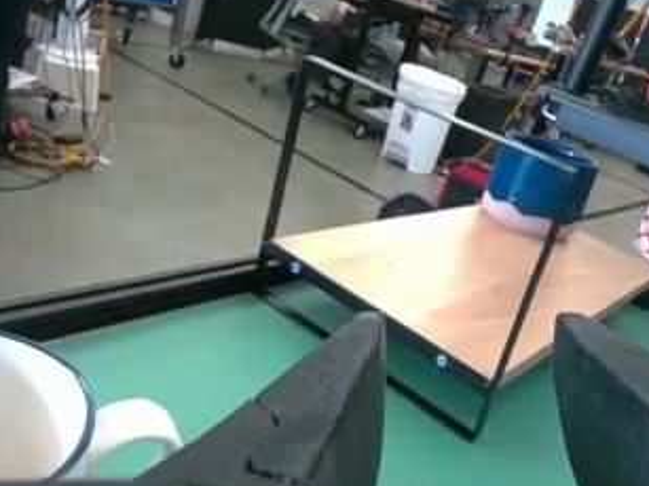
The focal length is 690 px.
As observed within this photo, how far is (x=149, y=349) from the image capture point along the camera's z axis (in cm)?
42.0

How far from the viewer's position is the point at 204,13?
4.189m

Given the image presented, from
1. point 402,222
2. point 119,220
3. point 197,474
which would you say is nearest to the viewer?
point 197,474

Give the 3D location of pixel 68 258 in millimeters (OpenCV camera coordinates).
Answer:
(-713, 42, 2039)

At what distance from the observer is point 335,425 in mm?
70

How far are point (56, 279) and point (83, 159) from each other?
940 mm

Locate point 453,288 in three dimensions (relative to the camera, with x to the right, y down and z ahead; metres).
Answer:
(0.094, 0.033, 0.490)

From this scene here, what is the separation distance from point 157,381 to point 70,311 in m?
0.071

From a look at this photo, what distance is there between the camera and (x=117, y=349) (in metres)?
0.413

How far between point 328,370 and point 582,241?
0.673 metres

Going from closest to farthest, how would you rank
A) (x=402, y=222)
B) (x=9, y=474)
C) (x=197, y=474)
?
(x=197, y=474) < (x=9, y=474) < (x=402, y=222)

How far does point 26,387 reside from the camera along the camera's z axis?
0.203 metres

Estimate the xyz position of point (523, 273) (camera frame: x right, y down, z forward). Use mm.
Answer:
(164, 25, 548)

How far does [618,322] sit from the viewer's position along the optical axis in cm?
63.4

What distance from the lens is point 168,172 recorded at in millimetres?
2858

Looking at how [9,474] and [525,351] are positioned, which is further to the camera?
[525,351]

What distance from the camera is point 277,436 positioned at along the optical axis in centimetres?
6.8

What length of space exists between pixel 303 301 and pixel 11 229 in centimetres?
182.9

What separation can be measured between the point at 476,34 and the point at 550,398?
12.880ft

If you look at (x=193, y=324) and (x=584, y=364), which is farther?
(x=193, y=324)

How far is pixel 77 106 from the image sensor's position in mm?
2837

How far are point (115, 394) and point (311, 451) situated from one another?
1.105ft

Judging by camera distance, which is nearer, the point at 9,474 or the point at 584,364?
the point at 584,364
